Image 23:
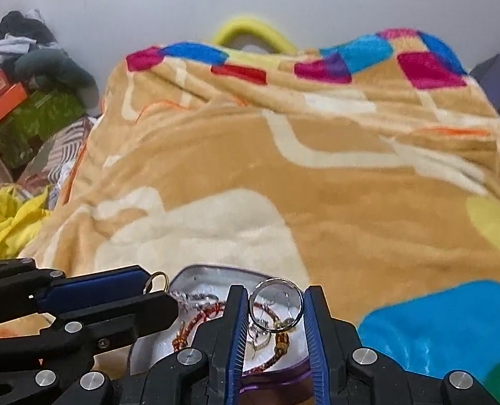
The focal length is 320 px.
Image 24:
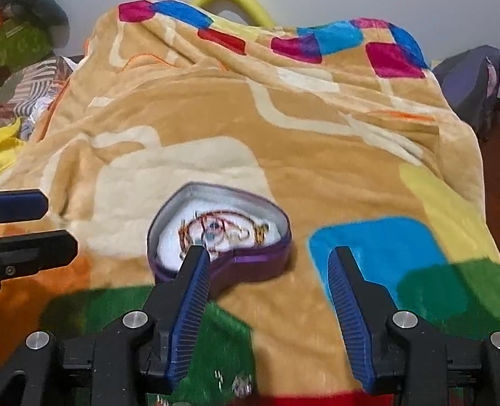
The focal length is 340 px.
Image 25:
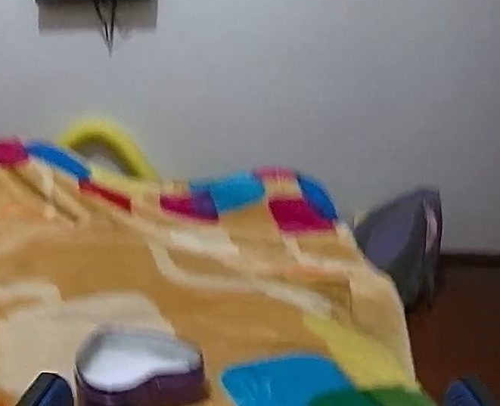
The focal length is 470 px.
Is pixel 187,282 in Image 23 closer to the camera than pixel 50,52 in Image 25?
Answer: yes
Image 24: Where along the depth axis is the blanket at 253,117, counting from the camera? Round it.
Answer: roughly 35cm
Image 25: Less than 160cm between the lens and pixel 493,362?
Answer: yes
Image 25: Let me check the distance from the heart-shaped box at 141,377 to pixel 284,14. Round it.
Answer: roughly 140cm
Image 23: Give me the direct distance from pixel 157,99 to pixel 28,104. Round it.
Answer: roughly 123cm
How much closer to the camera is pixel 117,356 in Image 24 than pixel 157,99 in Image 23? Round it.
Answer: 49cm
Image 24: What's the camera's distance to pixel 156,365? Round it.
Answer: roughly 7cm
